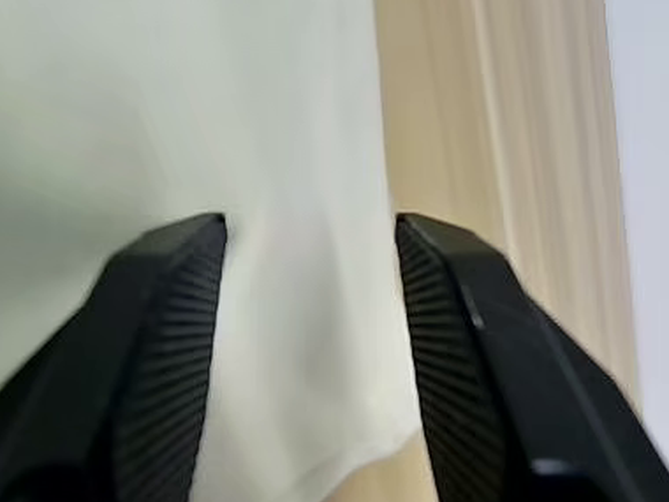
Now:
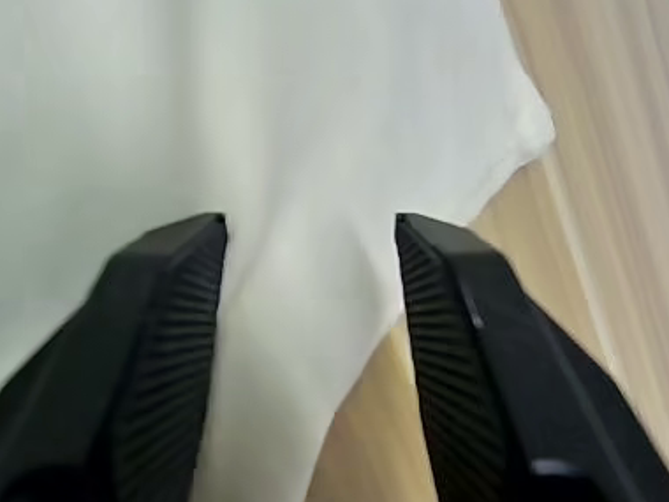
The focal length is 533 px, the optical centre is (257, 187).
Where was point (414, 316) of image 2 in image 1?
on the gripper
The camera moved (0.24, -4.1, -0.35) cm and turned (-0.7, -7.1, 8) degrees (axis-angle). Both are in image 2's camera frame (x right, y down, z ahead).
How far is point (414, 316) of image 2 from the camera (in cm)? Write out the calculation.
Match in image 1: it moves with the camera, so can't triangulate
Depth ≈ 8.3 cm
